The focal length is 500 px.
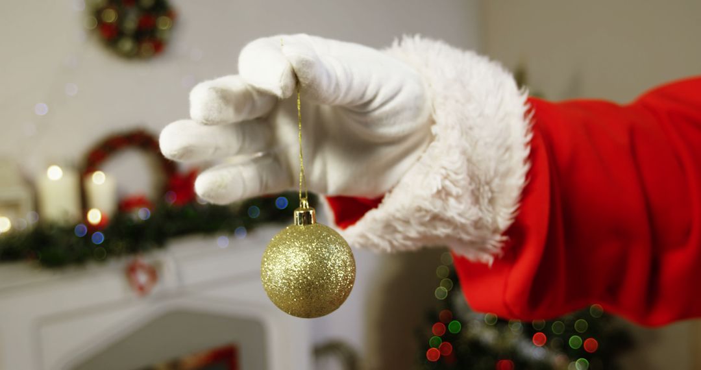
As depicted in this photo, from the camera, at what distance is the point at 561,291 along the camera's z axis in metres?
0.58

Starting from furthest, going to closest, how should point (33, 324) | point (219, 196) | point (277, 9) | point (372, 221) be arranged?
point (277, 9) > point (33, 324) > point (372, 221) > point (219, 196)

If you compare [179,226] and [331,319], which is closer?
[179,226]

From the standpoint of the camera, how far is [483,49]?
2469mm

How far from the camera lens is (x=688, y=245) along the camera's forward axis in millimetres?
596

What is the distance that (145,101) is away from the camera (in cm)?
183

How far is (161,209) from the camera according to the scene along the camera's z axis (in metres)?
1.64

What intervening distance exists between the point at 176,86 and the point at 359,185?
1537mm

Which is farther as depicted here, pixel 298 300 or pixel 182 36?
pixel 182 36

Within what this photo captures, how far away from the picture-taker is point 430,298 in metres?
2.54

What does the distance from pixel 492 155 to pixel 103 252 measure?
130cm

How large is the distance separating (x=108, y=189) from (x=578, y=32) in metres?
1.78

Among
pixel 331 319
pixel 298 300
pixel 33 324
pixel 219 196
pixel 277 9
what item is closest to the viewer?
pixel 298 300

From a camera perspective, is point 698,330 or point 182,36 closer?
point 698,330

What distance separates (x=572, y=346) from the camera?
67.6 inches

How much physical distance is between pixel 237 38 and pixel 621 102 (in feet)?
4.63

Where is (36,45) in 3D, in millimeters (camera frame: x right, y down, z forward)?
(-1014, -449, 1624)

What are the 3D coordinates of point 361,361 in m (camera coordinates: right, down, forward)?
(0.05, 0.82, 2.33)

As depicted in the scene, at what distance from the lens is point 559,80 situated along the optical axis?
2.03 meters

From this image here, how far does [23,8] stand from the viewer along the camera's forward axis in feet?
5.20

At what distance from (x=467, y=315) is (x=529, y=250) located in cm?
148

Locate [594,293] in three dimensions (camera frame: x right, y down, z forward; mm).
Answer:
(300, 134, 619)

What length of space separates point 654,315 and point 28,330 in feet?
5.14
